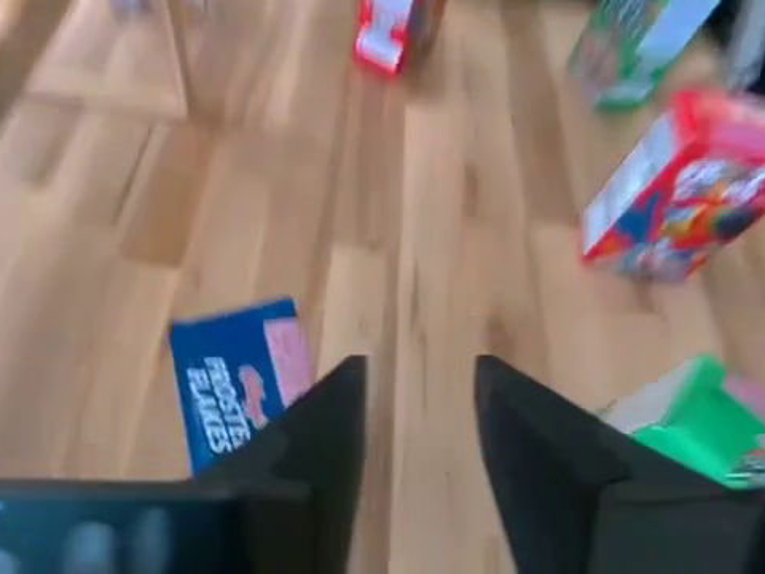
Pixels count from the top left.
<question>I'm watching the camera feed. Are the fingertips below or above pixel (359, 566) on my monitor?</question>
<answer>above</answer>
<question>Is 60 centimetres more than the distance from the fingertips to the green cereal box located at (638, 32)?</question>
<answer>yes</answer>
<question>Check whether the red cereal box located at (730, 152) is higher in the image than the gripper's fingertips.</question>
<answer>yes</answer>
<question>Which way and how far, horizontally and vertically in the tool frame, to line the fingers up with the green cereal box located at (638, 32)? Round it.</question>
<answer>right: 18 centimetres / up: 11 centimetres</answer>
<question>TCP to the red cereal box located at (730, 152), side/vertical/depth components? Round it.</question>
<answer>right: 17 centimetres / up: 3 centimetres / forward: 18 centimetres</answer>
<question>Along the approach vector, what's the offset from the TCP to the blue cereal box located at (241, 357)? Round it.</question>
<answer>5 centimetres</answer>
